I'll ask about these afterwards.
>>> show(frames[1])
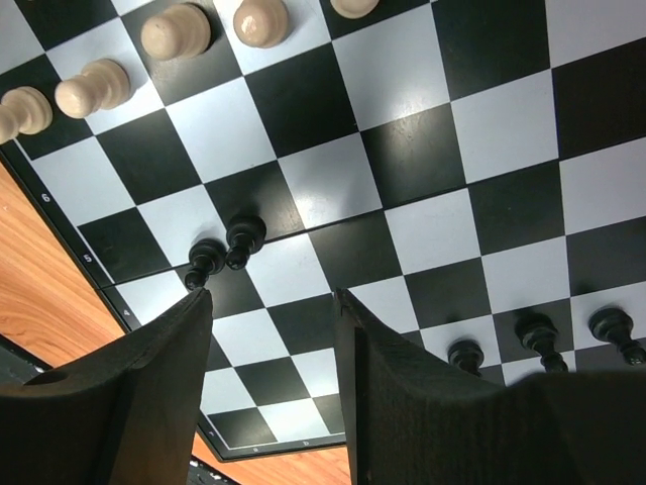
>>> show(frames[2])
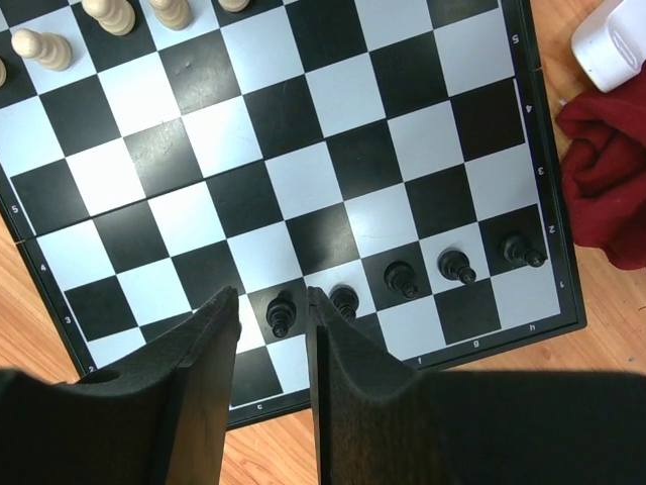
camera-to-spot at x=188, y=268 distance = 22.5 centimetres
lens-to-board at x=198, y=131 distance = 20.8 centimetres
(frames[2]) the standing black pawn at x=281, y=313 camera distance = 22.5 centimetres
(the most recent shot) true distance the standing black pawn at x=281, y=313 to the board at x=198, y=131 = 10.1 centimetres
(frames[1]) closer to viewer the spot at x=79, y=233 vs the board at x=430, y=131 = The board at x=430, y=131
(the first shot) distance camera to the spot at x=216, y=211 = 17.3 centimetres
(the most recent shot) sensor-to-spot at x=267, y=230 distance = 22.3 centimetres
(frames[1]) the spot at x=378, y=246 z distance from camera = 17.9 centimetres
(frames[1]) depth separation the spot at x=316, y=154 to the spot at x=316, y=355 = 5.3 centimetres
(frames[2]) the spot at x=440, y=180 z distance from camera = 22.3 centimetres
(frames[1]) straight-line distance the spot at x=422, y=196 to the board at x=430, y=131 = 2.5 centimetres
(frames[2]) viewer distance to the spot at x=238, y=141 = 21.1 centimetres
